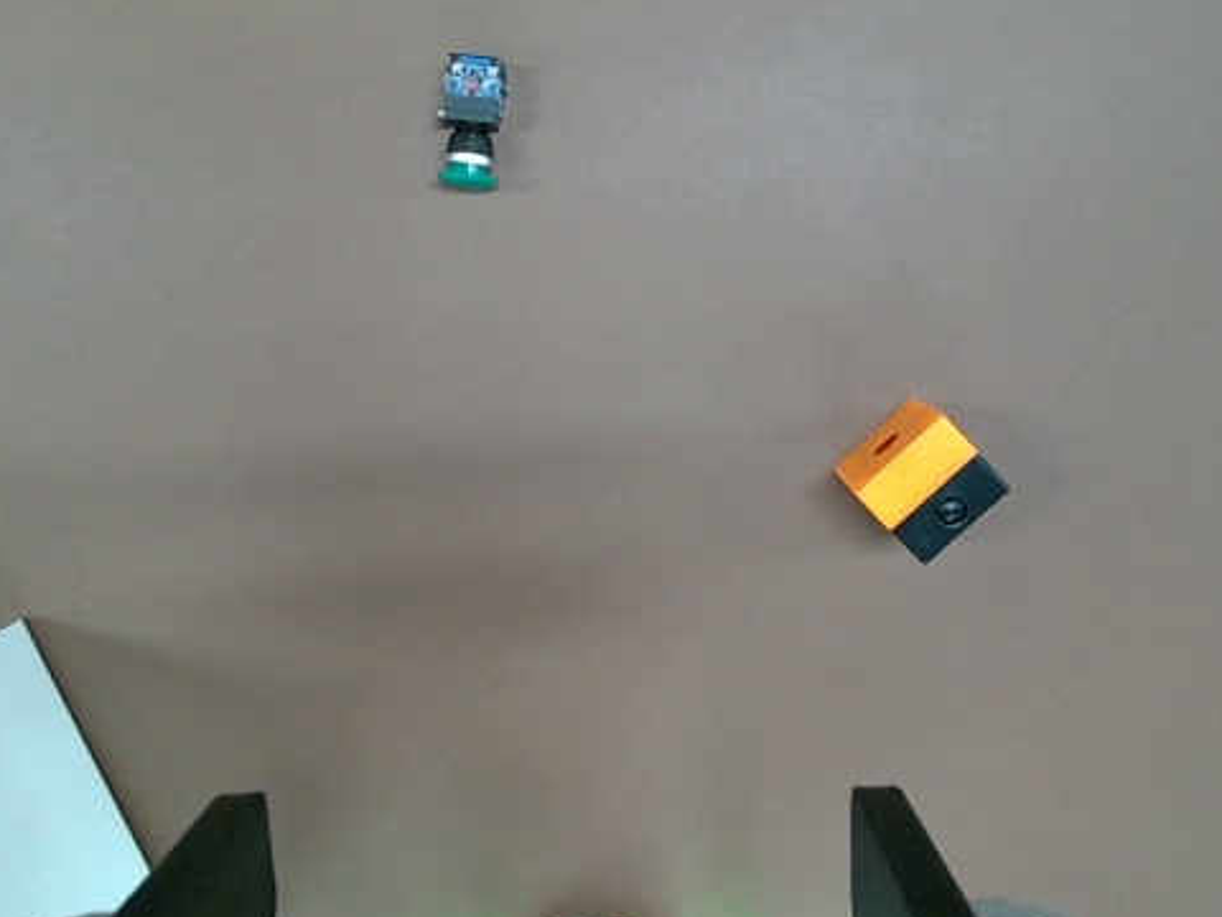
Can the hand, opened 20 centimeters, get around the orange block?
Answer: Yes.
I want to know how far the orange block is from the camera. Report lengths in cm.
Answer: Approx. 59.6 centimeters.
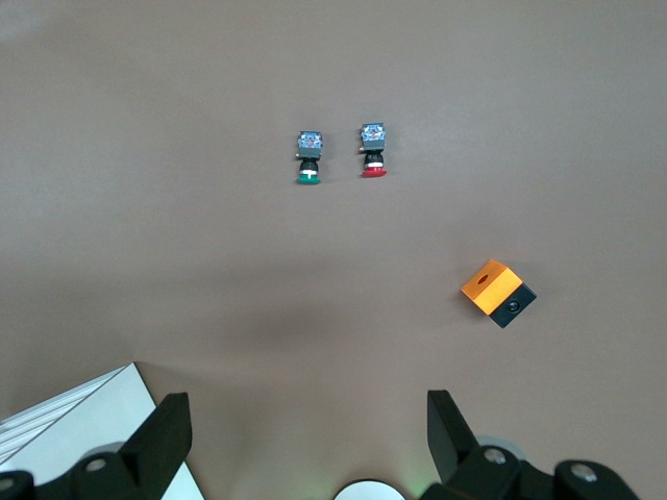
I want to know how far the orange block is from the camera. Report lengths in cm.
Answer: Approx. 59.7 centimeters.
